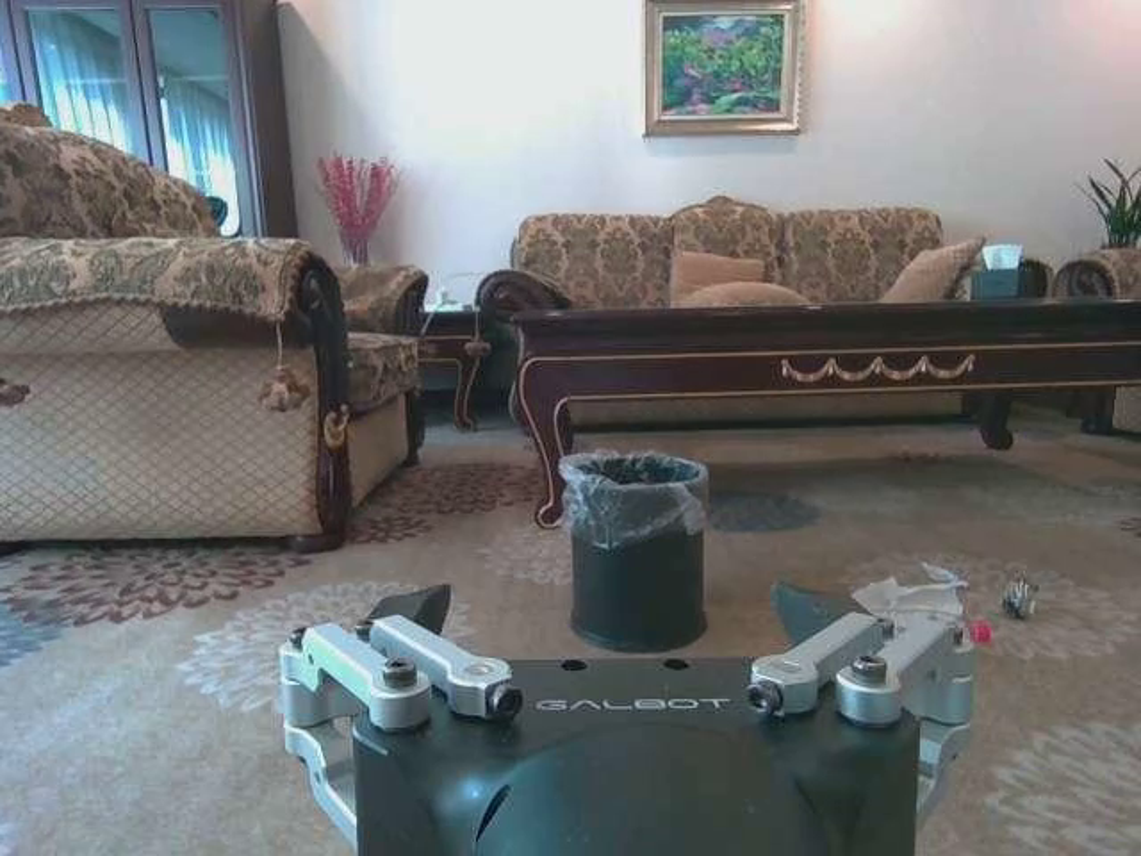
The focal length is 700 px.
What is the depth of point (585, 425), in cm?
285.9
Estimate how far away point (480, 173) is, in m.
3.63
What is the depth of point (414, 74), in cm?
354.5
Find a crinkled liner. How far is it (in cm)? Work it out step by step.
Pixel: (624, 500)
Edges: (564, 500), (706, 500)
Apparent size = 706 − 564 = 142 px
Real size ≈ 22.1 cm
Distance from the camera = focal length × real size ÷ apparent size = 700 × 22.1 ÷ 142 = 108.9 cm
